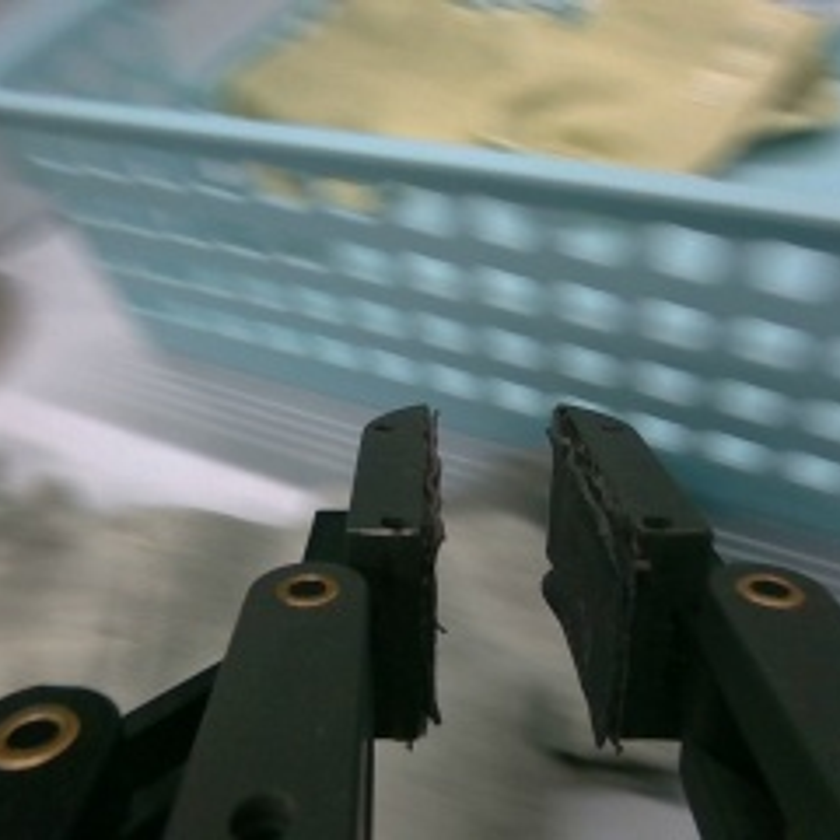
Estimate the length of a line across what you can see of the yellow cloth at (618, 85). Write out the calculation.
Physical size ≈ 18.7 cm
Endpoints: (229, 85), (831, 85)
Apparent size = 831 − 229 = 602 px
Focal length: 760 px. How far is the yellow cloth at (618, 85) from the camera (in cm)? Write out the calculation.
Depth = focal length × physical size ÷ apparent size = 760 × 18.7 ÷ 602 = 23.6 cm
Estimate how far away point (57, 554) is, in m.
0.177
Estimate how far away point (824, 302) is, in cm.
11.2
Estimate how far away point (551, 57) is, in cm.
25.7
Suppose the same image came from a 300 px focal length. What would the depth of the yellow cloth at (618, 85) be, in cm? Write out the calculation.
Depth = focal length × physical size ÷ apparent size = 300 × 18.7 ÷ 602 = 9.3 cm
